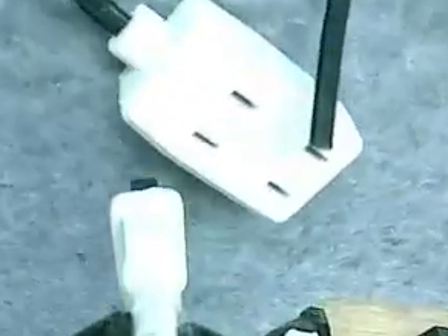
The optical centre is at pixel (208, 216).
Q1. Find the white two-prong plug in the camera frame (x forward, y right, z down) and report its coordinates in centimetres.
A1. 13.8, -1.2, 0.5

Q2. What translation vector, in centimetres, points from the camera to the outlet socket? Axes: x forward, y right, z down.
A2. 14.6, 0.4, -1.9

